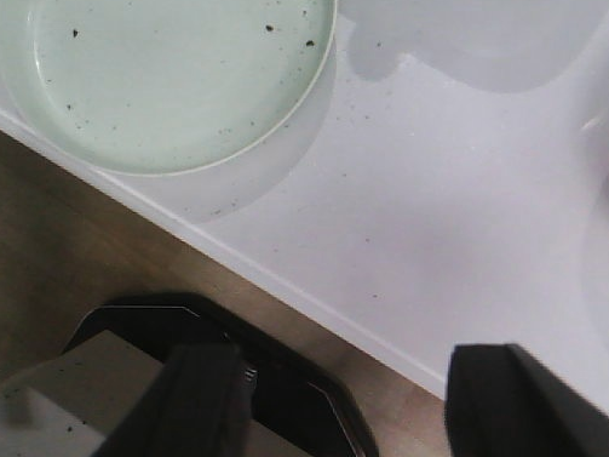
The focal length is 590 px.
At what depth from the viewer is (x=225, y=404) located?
0.09 m

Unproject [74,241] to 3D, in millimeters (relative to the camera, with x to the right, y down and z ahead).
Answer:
(-446, 26, 1188)

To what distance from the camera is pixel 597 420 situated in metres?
0.08

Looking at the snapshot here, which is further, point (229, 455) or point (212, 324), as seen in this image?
point (212, 324)

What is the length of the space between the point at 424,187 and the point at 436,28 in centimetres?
8.9

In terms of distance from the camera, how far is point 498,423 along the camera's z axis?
0.09m

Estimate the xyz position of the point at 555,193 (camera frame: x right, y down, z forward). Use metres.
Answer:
(0.130, -0.018, 0.305)

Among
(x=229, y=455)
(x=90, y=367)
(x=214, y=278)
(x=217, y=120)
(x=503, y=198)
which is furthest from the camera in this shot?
(x=214, y=278)

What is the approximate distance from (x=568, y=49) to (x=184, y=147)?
213mm

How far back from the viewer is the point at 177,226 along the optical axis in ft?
1.08

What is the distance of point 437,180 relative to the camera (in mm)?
313

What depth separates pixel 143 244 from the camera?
116.7 cm

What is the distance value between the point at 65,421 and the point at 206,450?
0.69 m

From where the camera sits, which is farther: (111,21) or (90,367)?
(90,367)

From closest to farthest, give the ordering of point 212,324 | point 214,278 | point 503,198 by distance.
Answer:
point 503,198, point 212,324, point 214,278

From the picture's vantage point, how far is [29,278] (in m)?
1.19

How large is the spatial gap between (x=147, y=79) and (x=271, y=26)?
75 mm

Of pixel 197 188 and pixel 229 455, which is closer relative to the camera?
pixel 229 455

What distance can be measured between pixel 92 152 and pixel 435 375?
21.6 cm

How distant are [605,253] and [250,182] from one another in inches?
7.40

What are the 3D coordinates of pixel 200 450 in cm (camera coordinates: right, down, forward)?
(-1.4, 3.0, 8.2)

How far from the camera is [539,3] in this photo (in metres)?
0.32

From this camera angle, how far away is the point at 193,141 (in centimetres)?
32.8
